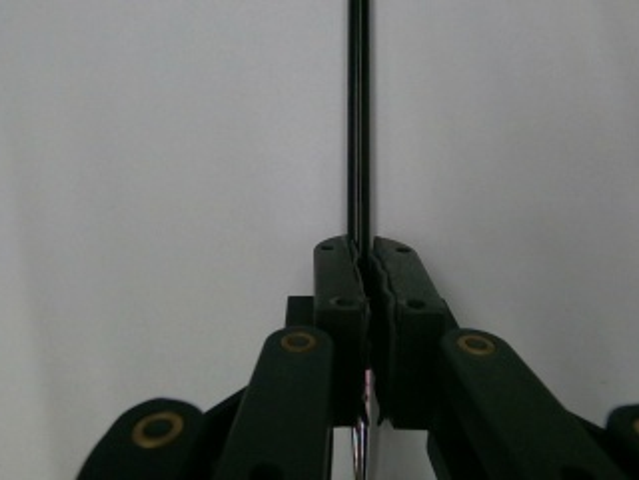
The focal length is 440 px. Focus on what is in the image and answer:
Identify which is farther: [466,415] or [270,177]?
[270,177]

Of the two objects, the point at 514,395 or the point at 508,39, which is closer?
the point at 514,395

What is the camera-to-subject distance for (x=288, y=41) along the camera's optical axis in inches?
4.75

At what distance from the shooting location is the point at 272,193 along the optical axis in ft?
0.380

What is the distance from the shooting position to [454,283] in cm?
11.0

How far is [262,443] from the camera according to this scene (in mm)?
52

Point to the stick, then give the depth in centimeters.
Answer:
(358, 121), 11.6 centimeters

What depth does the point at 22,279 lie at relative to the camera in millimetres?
118

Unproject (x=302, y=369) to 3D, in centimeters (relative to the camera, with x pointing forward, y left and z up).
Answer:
(6.5, 0.3, -1.9)

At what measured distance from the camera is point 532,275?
109mm

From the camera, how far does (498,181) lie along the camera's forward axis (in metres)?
0.112

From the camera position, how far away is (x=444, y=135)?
11.4 centimetres

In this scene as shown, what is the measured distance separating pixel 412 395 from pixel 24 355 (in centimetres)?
10.4

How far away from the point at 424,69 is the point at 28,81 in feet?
0.372

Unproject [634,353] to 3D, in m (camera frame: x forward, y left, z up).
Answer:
(0.105, -0.076, -0.027)

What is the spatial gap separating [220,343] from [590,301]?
0.307ft

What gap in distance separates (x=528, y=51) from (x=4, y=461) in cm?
17.6
